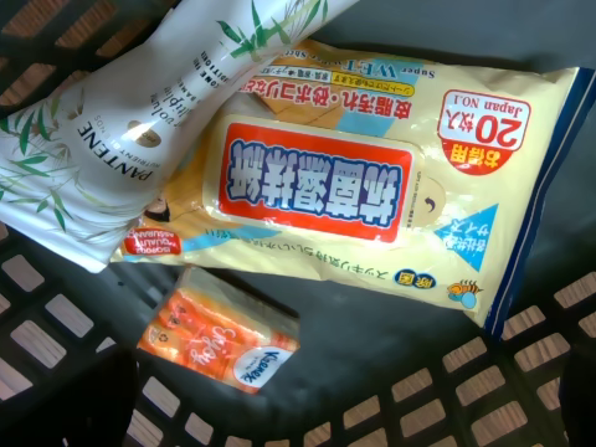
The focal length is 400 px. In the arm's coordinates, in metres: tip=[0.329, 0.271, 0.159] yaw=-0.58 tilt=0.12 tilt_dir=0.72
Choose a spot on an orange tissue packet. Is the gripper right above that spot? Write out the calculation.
Orange tissue packet: at (219, 334)
Spot straight below the gripper: (333, 230)
Gap right in the image: about -0.060 m
Gap up in the image: about -0.062 m
Image right, in the arm's axes = (cos(yaw), sin(yaw)) = (cos(-0.58), sin(-0.58)) = (0.836, -0.548)
Image up, in the arm's axes = (-sin(yaw), cos(yaw)) = (0.548, 0.836)
Move = gap right * image right + gap up * image up = -0.060 * (0.836, -0.548) + (-0.062) * (0.548, 0.836) = (-0.084, -0.019) m
New position = tip + move = (0.329, 0.271) + (-0.084, -0.019) = (0.245, 0.252) m
Distance to move = sqrt((-0.084)^2 + (-0.019)^2) = 0.086 m
Lined up (within 0.02 m)? 0.086 >= 0.02, so no
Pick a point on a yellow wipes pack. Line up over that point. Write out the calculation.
Yellow wipes pack: at (353, 186)
Spot straight below the gripper: (333, 230)
Gap right in the image: about 0.009 m
Gap up in the image: about 0.020 m
Image right, in the arm's axes = (cos(yaw), sin(yaw)) = (cos(-0.58), sin(-0.58)) = (0.836, -0.548)
Image up, in the arm's axes = (-sin(yaw), cos(yaw)) = (0.548, 0.836)
Move = gap right * image right + gap up * image up = 0.009 * (0.836, -0.548) + 0.020 * (0.548, 0.836) = (0.018, 0.012) m
New position = tip + move = (0.329, 0.271) + (0.018, 0.012) = (0.347, 0.283) m
Distance to move = sqrt(0.018^2 + 0.012^2) = 0.022 m
Lined up before the move (within 0.02 m)? 0.022 >= 0.02, so no
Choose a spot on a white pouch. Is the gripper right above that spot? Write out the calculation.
White pouch: at (129, 112)
Spot straight below the gripper: (333, 230)
Gap right in the image: about -0.070 m
Gap up in the image: about 0.054 m
Image right, in the arm's axes = (cos(yaw), sin(yaw)) = (cos(-0.58), sin(-0.58)) = (0.836, -0.548)
Image up, in the arm's axes = (-sin(yaw), cos(yaw)) = (0.548, 0.836)
Move = gap right * image right + gap up * image up = -0.070 * (0.836, -0.548) + 0.054 * (0.548, 0.836) = (-0.029, 0.084) m
New position = tip + move = (0.329, 0.271) + (-0.029, 0.084) = (0.300, 0.355) m
Distance to move = sqrt((-0.029)^2 + 0.084^2) = 0.089 m
Lined up (within 0.02 m)? 0.089 >= 0.02, so no
